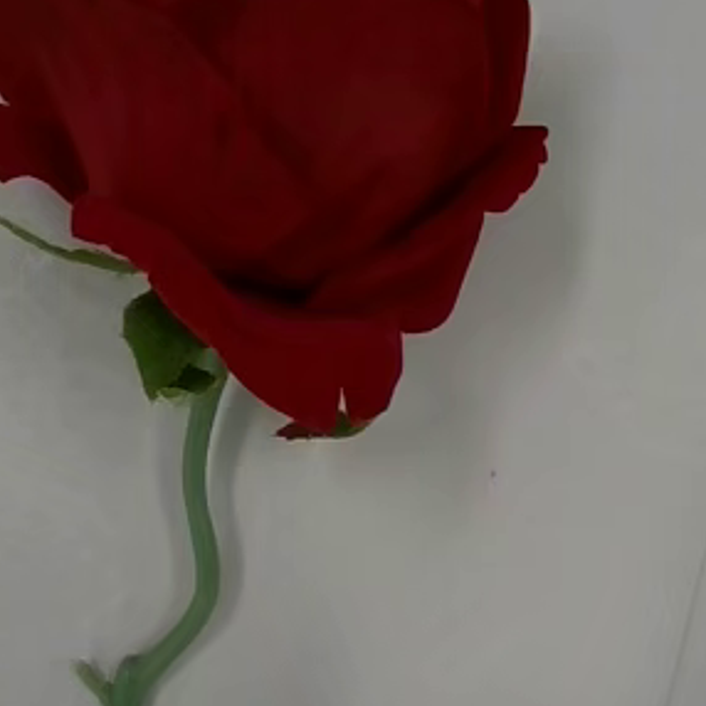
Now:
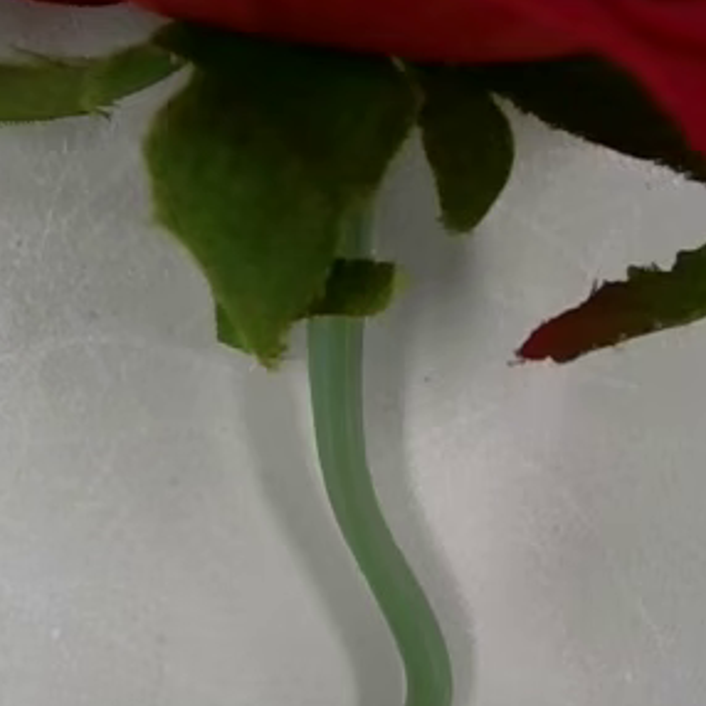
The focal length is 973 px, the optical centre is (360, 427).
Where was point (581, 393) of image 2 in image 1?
[333, 472]
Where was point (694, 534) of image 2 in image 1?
[374, 565]
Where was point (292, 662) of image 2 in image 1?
[144, 564]
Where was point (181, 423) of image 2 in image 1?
[127, 424]
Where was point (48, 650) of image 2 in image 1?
[24, 517]
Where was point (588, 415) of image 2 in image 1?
[334, 485]
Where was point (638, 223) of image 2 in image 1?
hidden
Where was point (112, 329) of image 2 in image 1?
[108, 368]
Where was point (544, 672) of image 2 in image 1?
[274, 614]
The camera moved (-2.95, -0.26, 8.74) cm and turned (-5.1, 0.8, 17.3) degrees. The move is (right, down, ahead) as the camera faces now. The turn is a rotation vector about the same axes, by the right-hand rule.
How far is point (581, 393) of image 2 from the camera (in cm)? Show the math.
Match in image 1: (333, 472)
Lens distortion: small
Without the rotation = (333, 472) rotated by (5.1, -0.8, -17.3) degrees = (321, 395)
Disparity in x = 321 − 581 = -260 px
Pixels from centre = 321 − 360 = -39 px
Depth = (focal length × move right − pixels from centre × move ahead) ÷ disparity = (973 × (-2.95) − (-39) × 8.74) ÷ (-260) = (-2870.35 − (-340.86)) ÷ (-260) = -2529.49 ÷ (-260) = 9.7 cm
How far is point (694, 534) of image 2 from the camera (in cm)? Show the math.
Match in image 1: (374, 565)
Lens distortion: small
Without the rotation = (374, 565) rotated by (5.1, -0.8, -17.3) degrees = (388, 471)
Disparity in x = 388 − 694 = -306 px
Pixels from centre = 388 − 360 = 28 px
Depth = (focal length × move right − pixels from centre × move ahead) ÷ disparity = (973 × (-2.95) − 28 × 8.74) ÷ (-306) = (-2870.35 − 244.72) ÷ (-306) = -3115.07 ÷ (-306) = 10.2 cm
